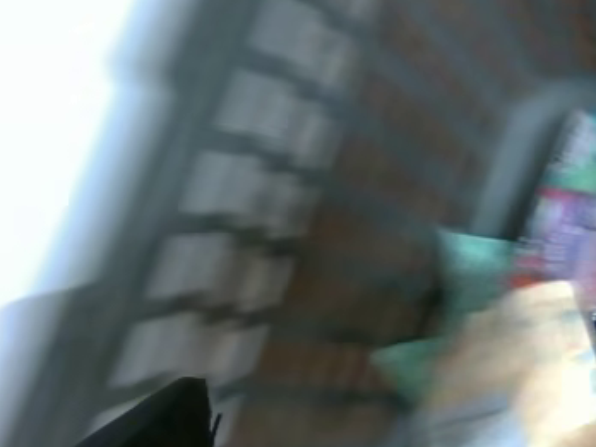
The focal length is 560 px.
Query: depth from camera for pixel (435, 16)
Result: 31 cm
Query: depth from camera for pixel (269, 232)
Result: 28 cm
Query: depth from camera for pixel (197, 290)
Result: 27 cm
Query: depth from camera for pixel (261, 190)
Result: 27 cm
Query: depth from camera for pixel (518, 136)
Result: 39 cm
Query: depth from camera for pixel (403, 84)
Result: 31 cm
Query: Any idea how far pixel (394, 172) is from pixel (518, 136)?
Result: 12 cm
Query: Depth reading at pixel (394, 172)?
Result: 33 cm
